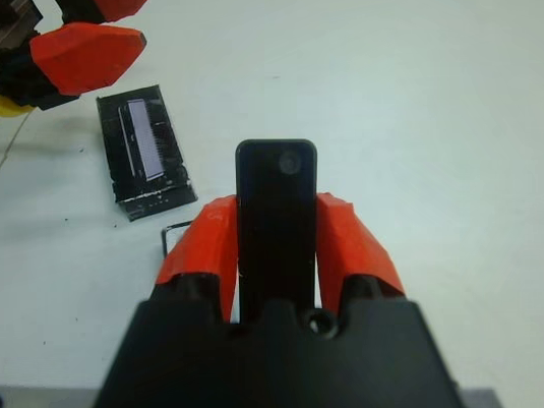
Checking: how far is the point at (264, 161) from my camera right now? 4.3 inches
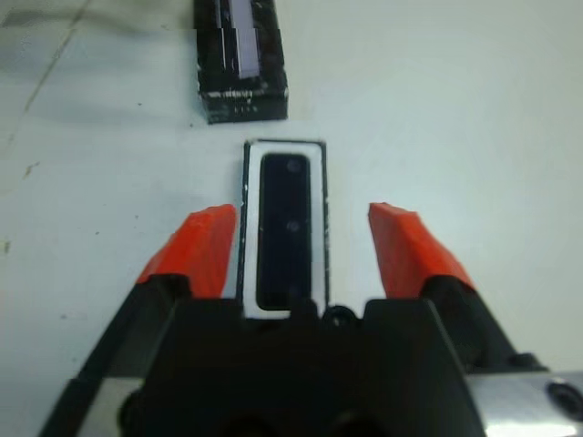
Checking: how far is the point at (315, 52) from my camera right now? 7.9 inches
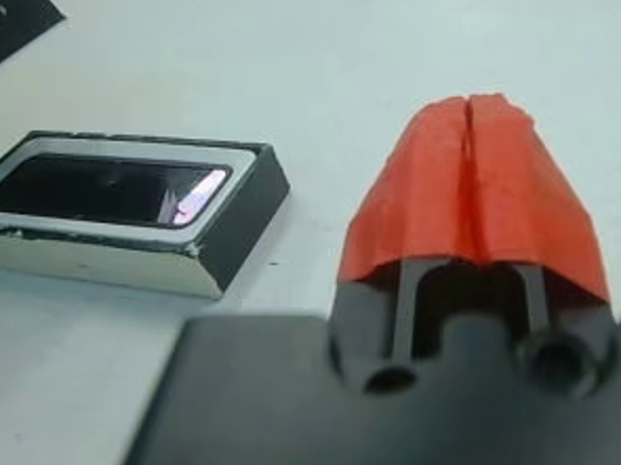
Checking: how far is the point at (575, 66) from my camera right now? 9.0 inches
